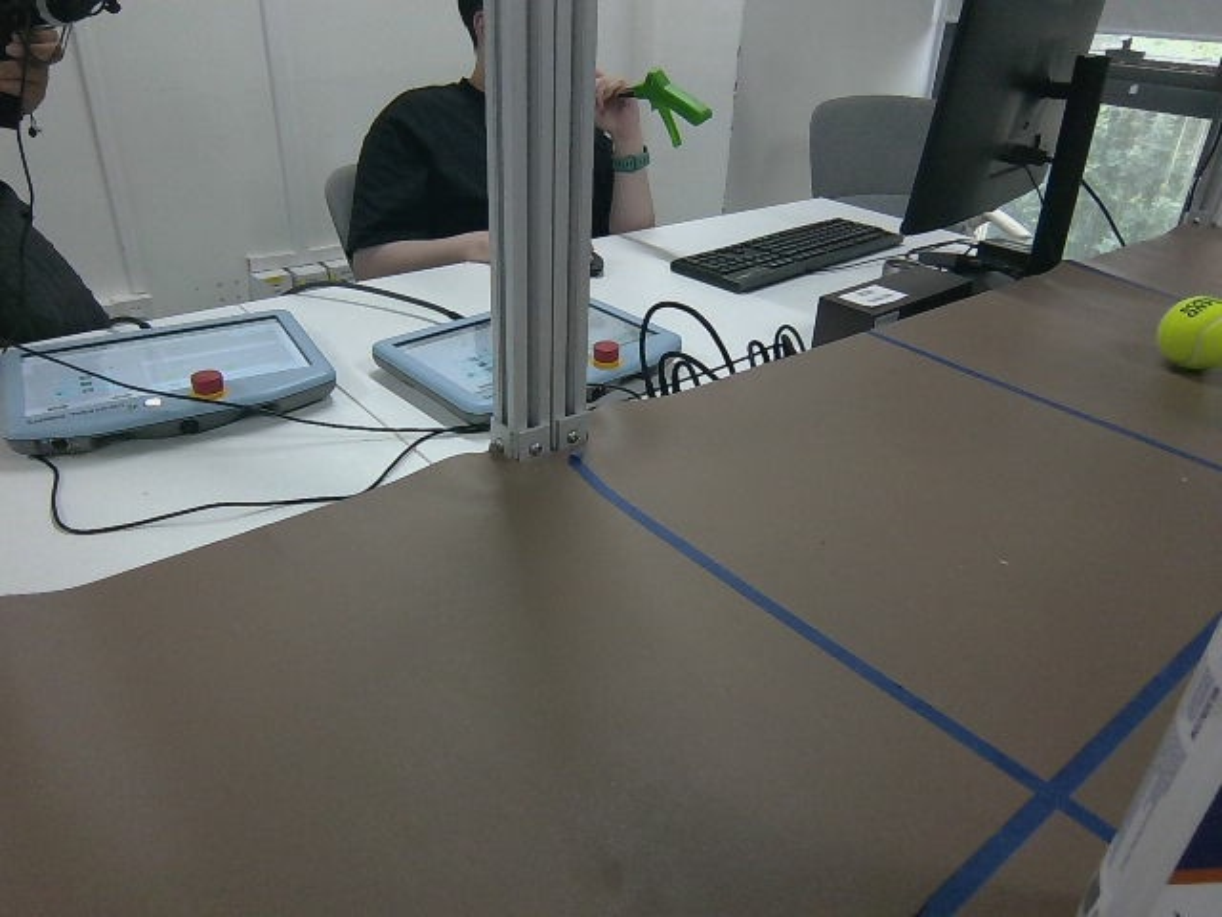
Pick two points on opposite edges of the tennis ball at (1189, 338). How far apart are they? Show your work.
Real size ≈ 6.3 cm
Edge pixels: (1189, 298), (1189, 367)
Size in the image = 367 − 298 = 69 px
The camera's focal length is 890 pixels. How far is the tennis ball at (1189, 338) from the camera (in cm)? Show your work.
Depth = focal length × real size / size in the image = 890 × 6.3 / 69 = 81.3 cm
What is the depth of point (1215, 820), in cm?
22.9
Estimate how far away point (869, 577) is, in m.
0.494
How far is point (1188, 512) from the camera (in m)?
0.566
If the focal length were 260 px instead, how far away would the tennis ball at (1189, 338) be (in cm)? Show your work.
Depth = focal length × real size / size in the image = 260 × 6.3 / 69 = 23.7 cm
